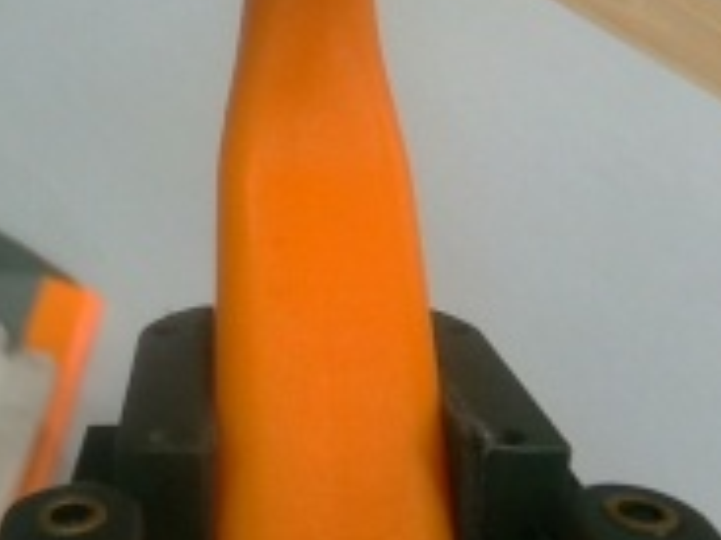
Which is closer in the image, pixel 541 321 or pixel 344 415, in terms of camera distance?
pixel 344 415

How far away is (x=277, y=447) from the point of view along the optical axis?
0.267 feet

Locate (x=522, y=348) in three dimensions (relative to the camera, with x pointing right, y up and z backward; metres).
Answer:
(0.044, -0.022, -0.249)

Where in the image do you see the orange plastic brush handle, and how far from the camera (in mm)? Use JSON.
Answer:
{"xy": [321, 348], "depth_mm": 88}

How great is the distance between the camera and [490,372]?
0.303 ft

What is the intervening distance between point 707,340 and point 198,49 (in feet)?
0.633

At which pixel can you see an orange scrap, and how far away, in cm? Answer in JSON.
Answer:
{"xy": [65, 333], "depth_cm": 22.3}

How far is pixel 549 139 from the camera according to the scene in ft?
1.010

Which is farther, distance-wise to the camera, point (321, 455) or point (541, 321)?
point (541, 321)

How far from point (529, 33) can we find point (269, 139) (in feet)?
0.855

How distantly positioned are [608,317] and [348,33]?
16.9 cm

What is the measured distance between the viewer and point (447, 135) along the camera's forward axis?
0.301 meters

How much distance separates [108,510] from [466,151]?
9.57 inches

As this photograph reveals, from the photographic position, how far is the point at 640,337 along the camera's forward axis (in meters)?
0.259

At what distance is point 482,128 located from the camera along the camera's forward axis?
0.307 meters

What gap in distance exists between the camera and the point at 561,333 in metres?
0.255

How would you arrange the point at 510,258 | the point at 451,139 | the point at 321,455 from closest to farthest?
the point at 321,455 < the point at 510,258 < the point at 451,139

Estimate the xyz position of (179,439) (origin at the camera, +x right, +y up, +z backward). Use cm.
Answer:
(-1.7, -1.5, -7.6)

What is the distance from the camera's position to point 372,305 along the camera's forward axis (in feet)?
0.301
